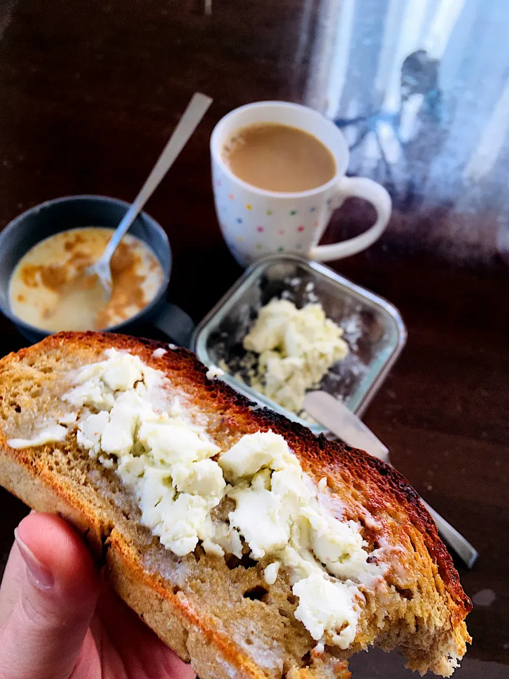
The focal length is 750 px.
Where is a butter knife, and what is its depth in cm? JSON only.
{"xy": [377, 450], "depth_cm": 40.2}
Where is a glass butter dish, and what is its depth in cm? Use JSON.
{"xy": [303, 288], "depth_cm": 49.5}
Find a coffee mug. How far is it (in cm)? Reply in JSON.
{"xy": [288, 211], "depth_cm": 46.1}
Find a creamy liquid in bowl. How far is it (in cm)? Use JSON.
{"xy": [75, 292], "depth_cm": 46.8}
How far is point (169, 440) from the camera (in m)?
0.32
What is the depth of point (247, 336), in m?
0.48
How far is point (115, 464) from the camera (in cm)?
33.0
